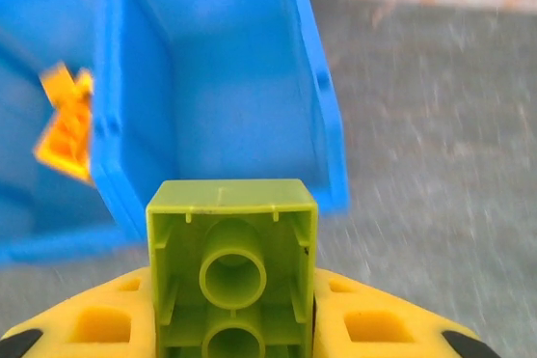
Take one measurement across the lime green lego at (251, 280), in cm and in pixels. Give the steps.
Actual span ~ 3.0 cm
Endpoints: (152, 280), (312, 280)
Span in the image = 312 - 152 = 160 px
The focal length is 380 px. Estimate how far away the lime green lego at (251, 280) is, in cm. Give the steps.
Distance = focal length * actual span / span in the image = 380 * 3.0 / 160 = 7.1 cm
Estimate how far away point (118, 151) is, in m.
0.244
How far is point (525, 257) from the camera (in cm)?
27.4
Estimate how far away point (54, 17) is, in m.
0.364
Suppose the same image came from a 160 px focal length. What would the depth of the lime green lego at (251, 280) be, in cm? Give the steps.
Distance = focal length * actual span / span in the image = 160 * 3.0 / 160 = 3.0 cm
